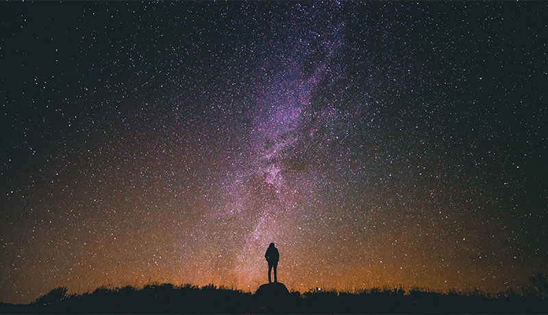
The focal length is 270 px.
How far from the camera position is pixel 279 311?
864 centimetres

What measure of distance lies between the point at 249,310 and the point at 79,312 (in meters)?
5.76

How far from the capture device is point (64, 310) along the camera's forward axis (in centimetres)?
923

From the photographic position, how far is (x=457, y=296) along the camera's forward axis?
9.66 meters

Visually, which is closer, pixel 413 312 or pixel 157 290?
pixel 413 312

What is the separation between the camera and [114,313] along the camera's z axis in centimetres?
879

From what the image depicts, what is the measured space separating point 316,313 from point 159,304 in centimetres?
543

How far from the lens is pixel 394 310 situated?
8422mm

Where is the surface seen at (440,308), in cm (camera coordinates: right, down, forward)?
(519, 470, 828)

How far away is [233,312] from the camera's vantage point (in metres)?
9.17

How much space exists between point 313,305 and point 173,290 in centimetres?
574

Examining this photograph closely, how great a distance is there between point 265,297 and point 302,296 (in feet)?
5.52

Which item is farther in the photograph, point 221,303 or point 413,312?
point 221,303

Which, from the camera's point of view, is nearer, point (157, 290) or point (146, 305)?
point (146, 305)

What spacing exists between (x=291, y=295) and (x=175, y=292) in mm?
4686

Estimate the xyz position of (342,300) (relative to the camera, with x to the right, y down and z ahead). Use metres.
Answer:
(2.42, 5.05, 9.38)

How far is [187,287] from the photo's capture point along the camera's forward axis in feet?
37.5

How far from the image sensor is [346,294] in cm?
1030

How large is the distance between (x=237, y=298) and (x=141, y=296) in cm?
352

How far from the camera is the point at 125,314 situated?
340 inches

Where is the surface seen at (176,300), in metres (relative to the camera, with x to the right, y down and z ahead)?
(-3.60, 5.27, 9.82)
